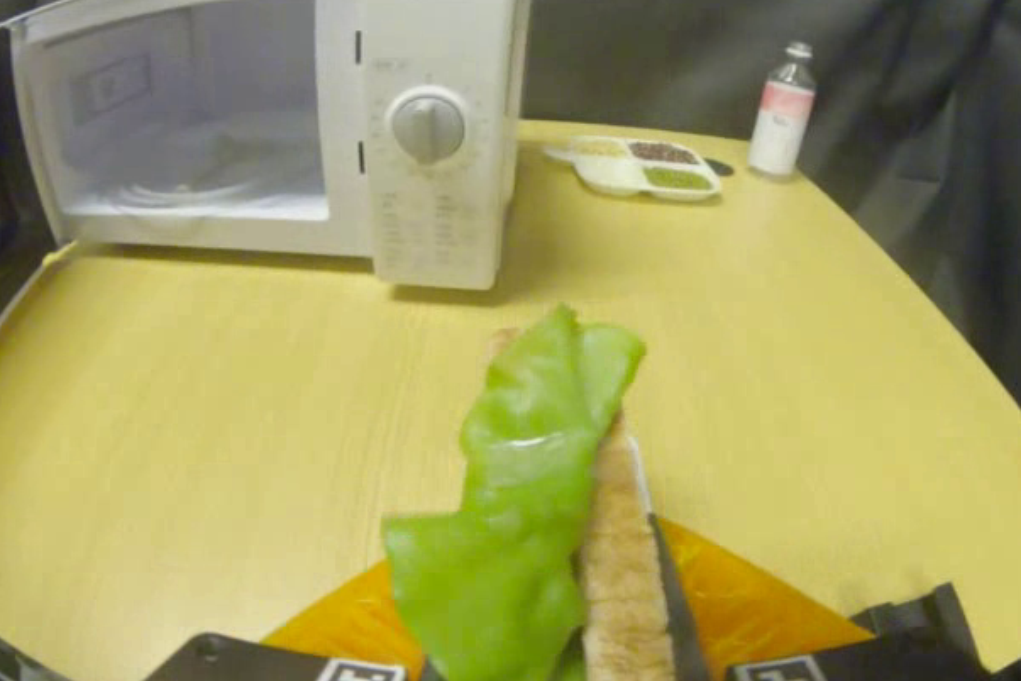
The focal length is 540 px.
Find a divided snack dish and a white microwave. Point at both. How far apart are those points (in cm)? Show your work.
Divided snack dish: pixel (640, 171), depth ~ 57.0 cm
White microwave: pixel (270, 119), depth ~ 33.8 cm
Difference across the image ~ 30.2 cm
Depth difference = 57.0 - 33.8 = 23.2 cm
Distance = sqrt(difference across the image**2 + depth difference**2) = sqrt(30.2**2 + 23.2**2) = 38.1 cm
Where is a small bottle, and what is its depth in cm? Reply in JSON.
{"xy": [779, 116], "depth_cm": 58.3}
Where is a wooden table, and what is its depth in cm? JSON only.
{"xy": [183, 422], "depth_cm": 24.7}
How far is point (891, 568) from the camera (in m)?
0.209
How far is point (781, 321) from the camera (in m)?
0.388
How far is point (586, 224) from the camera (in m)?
0.481
